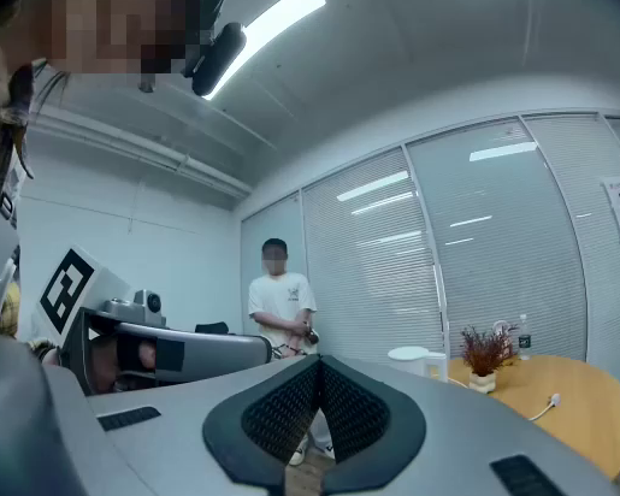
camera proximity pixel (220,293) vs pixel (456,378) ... Pixel (456,378).
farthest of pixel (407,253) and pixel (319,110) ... Pixel (319,110).
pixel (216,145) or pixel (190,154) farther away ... Pixel (216,145).
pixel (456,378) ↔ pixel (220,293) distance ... 2.30 m.
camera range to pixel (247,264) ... 2.16 m.
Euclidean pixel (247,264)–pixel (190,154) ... 1.63 m.
